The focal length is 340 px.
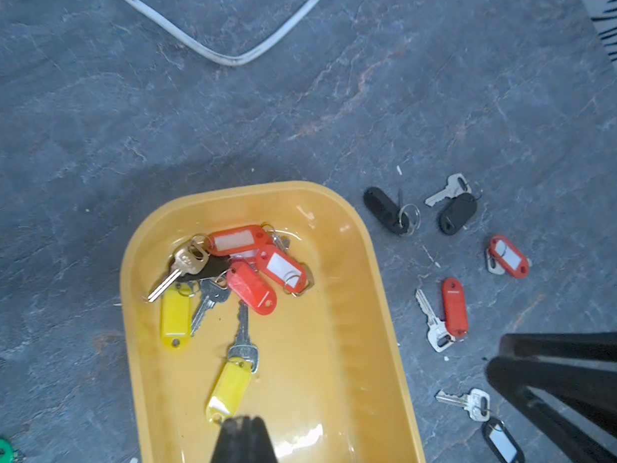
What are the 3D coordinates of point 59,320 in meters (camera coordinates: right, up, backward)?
(-0.178, -0.060, -0.209)

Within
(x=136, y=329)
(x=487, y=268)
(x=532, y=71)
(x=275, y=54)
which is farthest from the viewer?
(x=532, y=71)

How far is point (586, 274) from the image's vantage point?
1.347 ft

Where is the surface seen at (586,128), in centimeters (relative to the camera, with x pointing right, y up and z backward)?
(30.8, 10.9, -45.8)

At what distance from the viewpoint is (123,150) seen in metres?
0.25

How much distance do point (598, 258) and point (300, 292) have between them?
1.107 feet

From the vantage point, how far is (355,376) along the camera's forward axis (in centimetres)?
26.4

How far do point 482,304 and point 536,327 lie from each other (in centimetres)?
6.2

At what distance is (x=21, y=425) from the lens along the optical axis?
7.39 inches

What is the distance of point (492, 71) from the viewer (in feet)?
1.39

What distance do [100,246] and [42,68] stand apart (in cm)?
14.6

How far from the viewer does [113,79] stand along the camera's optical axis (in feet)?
0.85

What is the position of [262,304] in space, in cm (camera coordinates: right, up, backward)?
(-3.8, -5.4, -26.2)

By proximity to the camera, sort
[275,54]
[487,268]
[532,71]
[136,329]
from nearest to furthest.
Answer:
1. [136,329]
2. [275,54]
3. [487,268]
4. [532,71]

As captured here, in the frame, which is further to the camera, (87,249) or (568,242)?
(568,242)

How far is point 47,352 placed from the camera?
20.2 centimetres

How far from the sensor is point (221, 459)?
7.2 centimetres

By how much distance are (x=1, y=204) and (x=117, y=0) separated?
7.55 inches

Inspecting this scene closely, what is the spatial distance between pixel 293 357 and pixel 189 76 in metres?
0.24

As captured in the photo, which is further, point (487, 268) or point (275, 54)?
point (487, 268)

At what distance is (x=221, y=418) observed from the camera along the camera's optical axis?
0.24 m

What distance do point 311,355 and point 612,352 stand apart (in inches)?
6.64

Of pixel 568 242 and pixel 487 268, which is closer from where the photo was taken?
pixel 487 268
